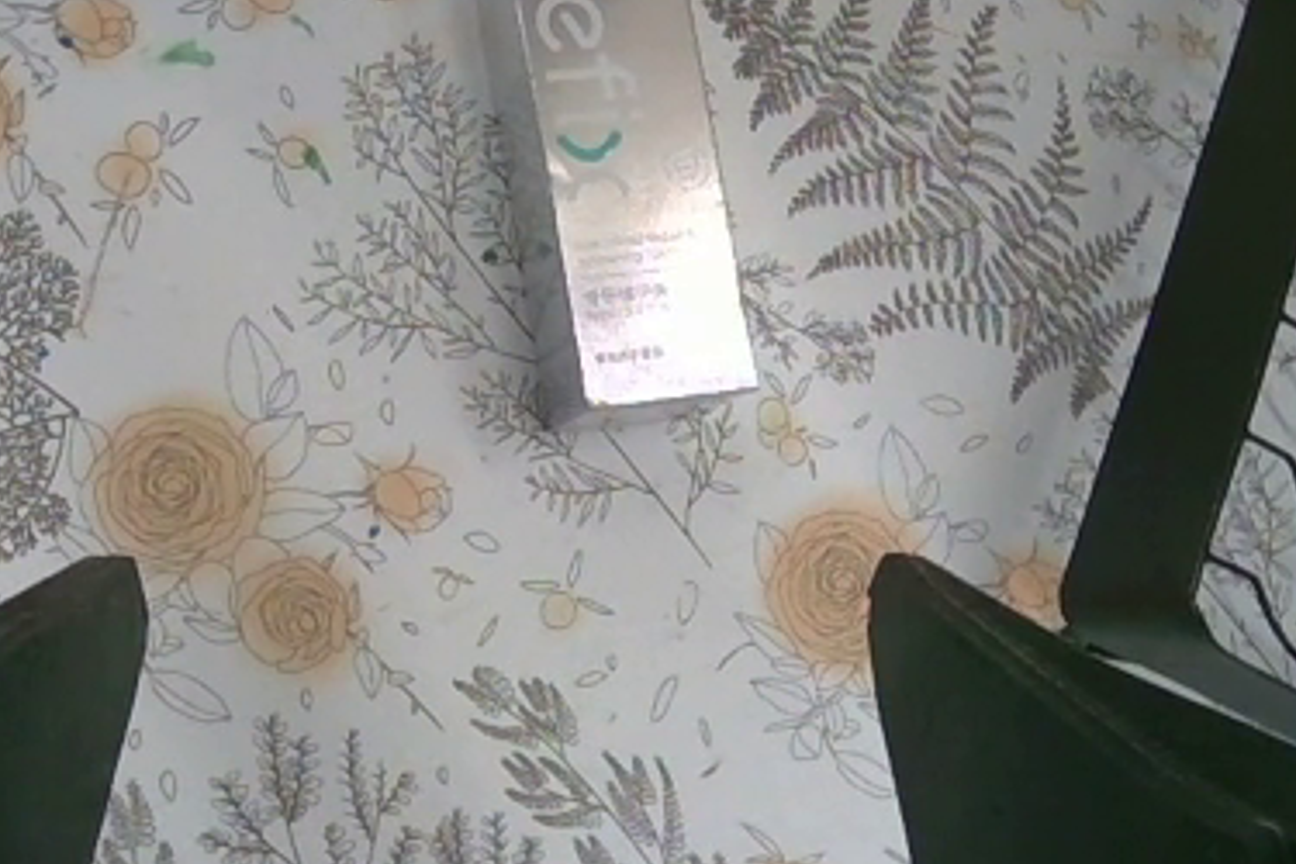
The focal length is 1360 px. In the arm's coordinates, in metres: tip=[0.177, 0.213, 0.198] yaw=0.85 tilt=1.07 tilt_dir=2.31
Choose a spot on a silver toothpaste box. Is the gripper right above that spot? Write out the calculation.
Silver toothpaste box: at (637, 326)
Going straight down, the gripper lands at: (353, 628)
Error right in the picture ≈ 0.060 m
Error up in the picture ≈ 0.068 m
Picture right, in the arm's axes = (cos(yaw), sin(yaw)) = (cos(0.85), sin(0.85)) = (0.660, 0.751)
Picture up, in the arm's axes = (-sin(yaw), cos(yaw)) = (-0.751, 0.660)
Move = error right × picture right + error up × picture up = 0.060 × (0.660, 0.751) + 0.068 × (-0.751, 0.660) = (-0.011, 0.090) m
Goal = tip + move = (0.177, 0.213) + (-0.011, 0.090) = (0.166, 0.303) m
Distance to move = √((-0.011)² + 0.090²) = 0.091 m
Lined up (within 0.02 m)? 0.091 ≥ 0.02, so no
